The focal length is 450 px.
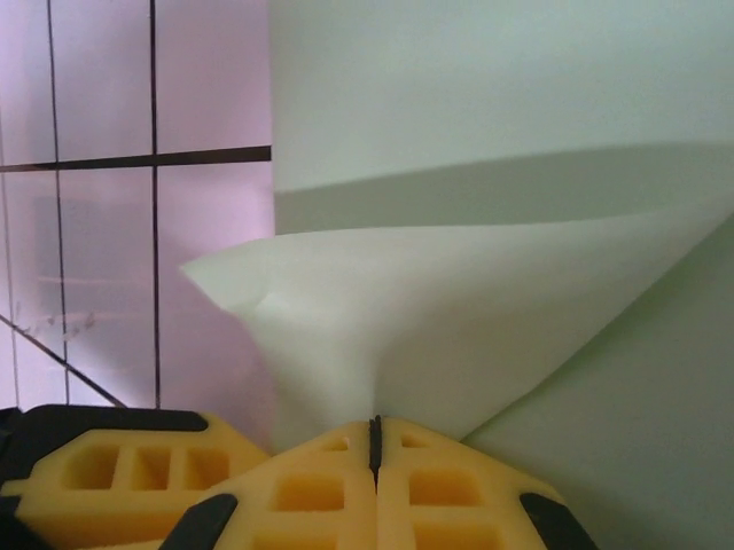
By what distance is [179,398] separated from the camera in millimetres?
157

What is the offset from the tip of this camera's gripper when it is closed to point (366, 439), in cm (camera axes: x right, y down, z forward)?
(-0.2, -0.6, -1.2)

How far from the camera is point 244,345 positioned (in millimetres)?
129

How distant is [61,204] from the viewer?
217 millimetres

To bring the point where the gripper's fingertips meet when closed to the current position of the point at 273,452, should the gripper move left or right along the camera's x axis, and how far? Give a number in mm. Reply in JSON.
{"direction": "left", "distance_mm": 28}

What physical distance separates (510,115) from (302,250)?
5.2 centimetres

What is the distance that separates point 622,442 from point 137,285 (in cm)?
16.4

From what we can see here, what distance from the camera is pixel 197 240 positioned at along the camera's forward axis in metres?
0.141

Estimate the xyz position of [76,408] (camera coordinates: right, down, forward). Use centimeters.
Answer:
(-6.8, 3.0, 10.6)

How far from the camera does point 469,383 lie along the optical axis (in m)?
0.083

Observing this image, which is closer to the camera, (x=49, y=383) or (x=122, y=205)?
(x=122, y=205)

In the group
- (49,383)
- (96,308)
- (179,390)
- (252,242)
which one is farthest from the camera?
(49,383)

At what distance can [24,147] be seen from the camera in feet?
0.807

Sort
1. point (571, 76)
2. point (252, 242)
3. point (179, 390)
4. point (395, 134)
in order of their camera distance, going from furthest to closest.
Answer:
point (179, 390) > point (252, 242) > point (395, 134) > point (571, 76)

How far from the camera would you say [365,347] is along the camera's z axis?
0.096 metres

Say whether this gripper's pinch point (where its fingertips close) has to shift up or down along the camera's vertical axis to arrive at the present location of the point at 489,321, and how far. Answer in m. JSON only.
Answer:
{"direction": "up", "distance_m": 0.027}

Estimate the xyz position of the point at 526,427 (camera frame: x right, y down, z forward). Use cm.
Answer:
(2.8, 2.6, 7.8)

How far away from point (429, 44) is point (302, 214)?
4.7cm

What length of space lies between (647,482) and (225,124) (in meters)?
0.125

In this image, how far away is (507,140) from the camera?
7.6cm

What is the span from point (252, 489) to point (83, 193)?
0.608 feet

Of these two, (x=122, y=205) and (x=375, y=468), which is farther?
(x=122, y=205)

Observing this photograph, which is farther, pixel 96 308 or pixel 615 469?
pixel 96 308

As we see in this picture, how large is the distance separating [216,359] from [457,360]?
0.085 metres

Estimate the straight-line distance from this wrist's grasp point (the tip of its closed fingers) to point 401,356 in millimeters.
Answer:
20

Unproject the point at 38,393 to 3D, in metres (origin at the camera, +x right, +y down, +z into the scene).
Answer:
(-0.197, 0.068, 0.269)

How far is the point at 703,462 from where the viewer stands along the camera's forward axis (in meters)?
0.062
